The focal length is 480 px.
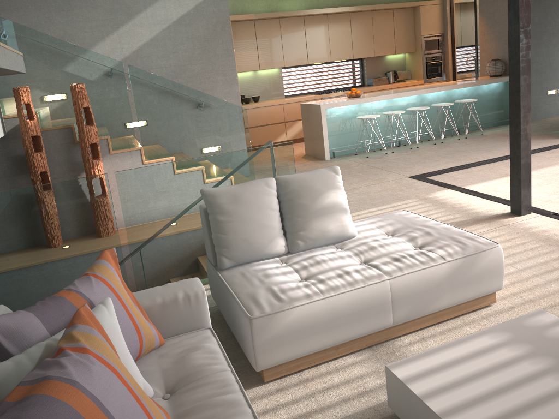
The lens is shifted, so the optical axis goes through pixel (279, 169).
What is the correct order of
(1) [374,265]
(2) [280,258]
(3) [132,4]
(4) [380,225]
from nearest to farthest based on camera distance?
1. (1) [374,265]
2. (2) [280,258]
3. (4) [380,225]
4. (3) [132,4]

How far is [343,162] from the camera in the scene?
24.5 ft

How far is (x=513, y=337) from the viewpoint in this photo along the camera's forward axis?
2.18m

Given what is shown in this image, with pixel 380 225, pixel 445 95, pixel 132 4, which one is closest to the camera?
pixel 380 225

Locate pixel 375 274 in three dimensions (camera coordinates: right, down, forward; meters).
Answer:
(0.52, 0.57, 2.61)

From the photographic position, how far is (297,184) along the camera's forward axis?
310 centimetres

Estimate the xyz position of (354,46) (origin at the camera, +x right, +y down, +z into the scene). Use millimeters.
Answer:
(1577, -2584, 10135)

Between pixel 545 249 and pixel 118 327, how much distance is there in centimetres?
317

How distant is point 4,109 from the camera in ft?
16.0

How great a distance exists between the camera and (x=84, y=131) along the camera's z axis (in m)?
4.90

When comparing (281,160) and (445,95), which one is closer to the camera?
(281,160)

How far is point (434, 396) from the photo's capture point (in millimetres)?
1863

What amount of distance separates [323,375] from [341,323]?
276 mm

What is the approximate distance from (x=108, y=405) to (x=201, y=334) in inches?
36.3

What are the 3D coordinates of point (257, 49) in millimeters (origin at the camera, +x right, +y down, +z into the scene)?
(-432, -2327, 9418)

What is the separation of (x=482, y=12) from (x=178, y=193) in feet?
27.3

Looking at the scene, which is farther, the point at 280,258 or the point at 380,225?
the point at 380,225

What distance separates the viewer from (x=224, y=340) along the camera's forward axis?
9.46 ft

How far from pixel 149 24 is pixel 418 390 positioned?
5.85m

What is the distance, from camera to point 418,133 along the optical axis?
853cm

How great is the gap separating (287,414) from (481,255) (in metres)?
1.41

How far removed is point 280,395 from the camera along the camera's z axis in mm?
2344

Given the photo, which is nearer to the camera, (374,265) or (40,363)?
(40,363)
